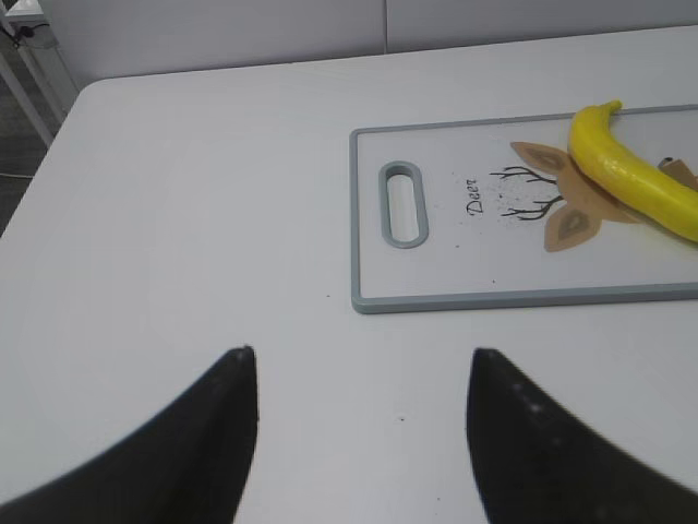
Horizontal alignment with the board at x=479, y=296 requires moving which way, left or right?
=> right
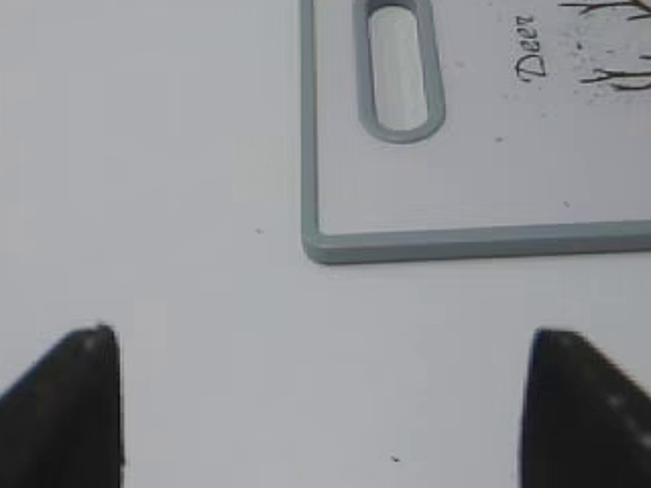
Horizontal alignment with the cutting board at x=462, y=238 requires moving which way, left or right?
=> right
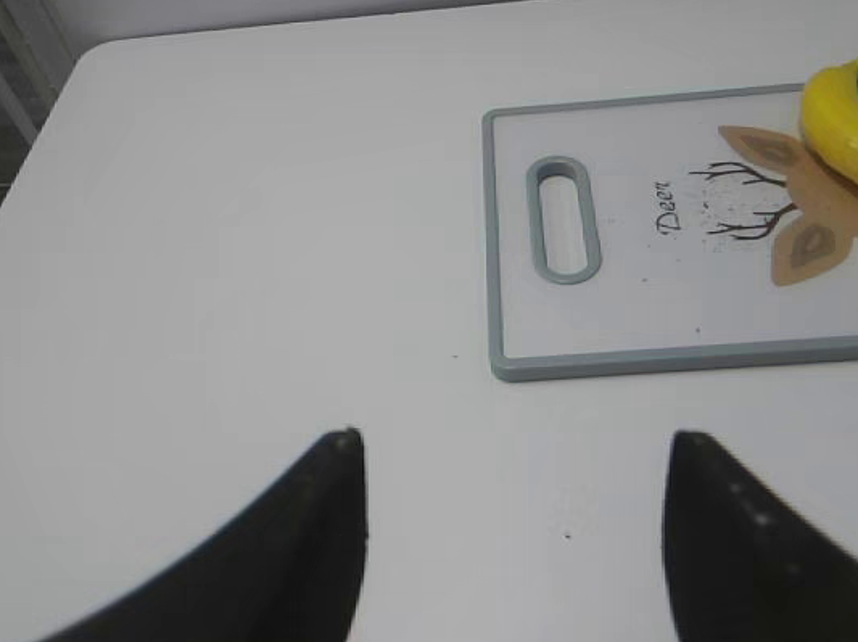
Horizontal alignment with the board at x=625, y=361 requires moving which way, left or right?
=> right
